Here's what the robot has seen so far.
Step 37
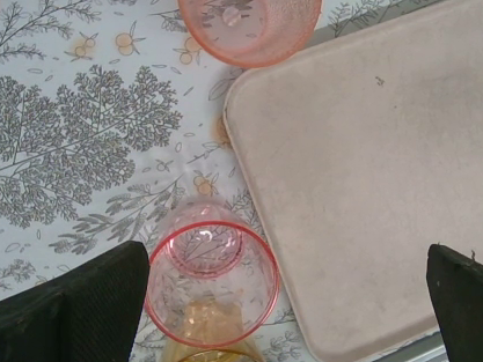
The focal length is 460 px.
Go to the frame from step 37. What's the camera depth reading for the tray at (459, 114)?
38.1 cm
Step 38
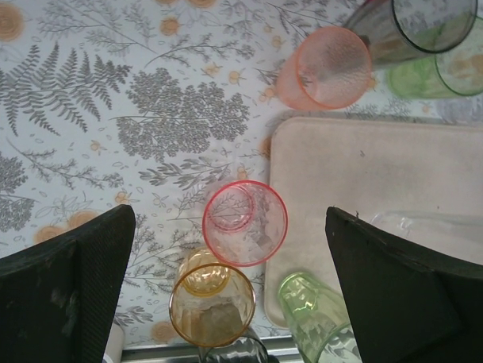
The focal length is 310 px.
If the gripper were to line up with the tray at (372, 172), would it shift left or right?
Right
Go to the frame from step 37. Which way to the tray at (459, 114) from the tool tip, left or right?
Right
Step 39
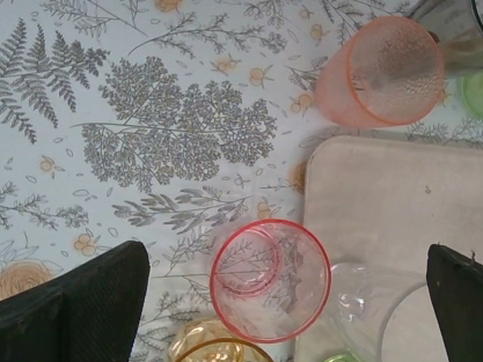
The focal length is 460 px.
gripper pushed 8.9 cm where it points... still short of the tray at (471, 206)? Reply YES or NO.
YES
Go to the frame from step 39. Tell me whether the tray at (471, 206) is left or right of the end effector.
Right
